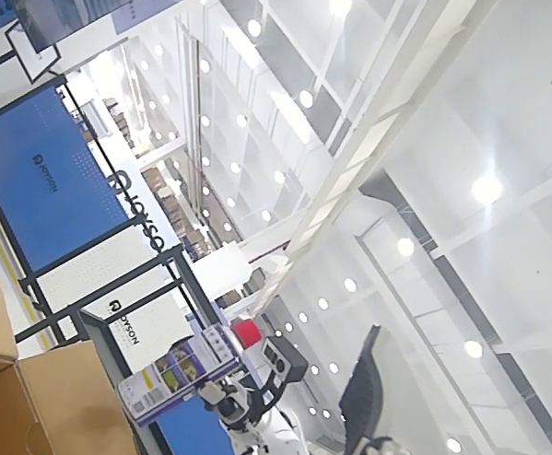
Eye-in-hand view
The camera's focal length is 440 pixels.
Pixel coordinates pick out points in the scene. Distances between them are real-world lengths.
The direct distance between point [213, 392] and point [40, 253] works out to 318.0 cm.
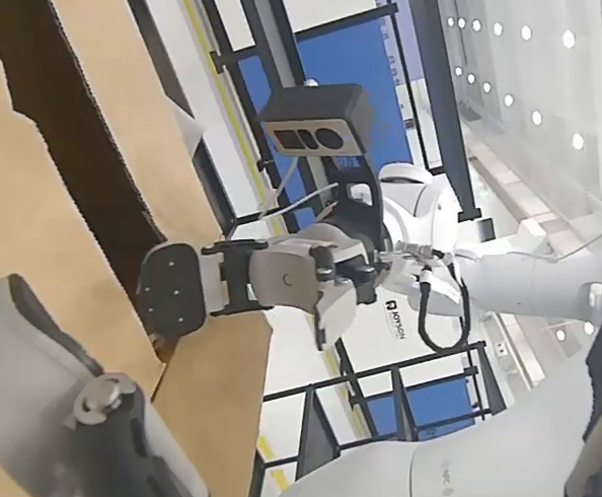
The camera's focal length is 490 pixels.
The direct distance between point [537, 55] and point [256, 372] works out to 660.9 cm.
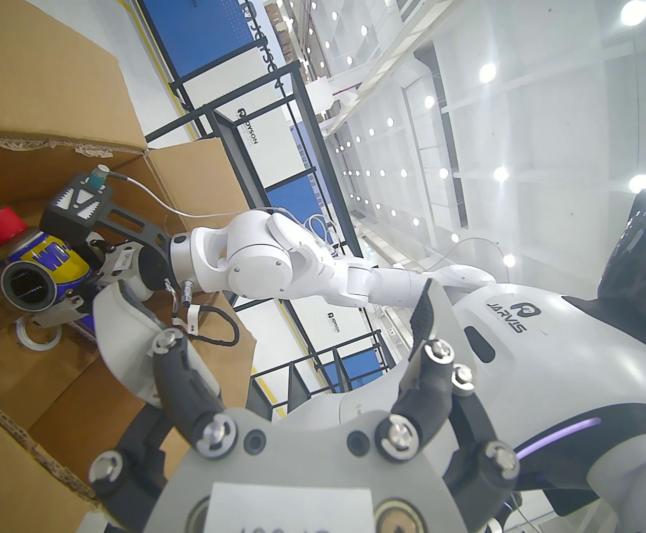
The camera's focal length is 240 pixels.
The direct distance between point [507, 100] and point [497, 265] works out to 286.0 cm.
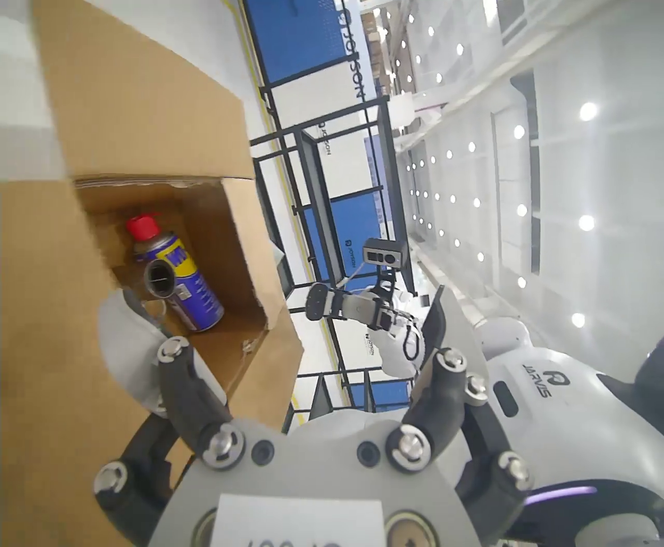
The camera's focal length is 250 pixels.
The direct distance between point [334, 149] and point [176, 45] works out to 180.6 cm.
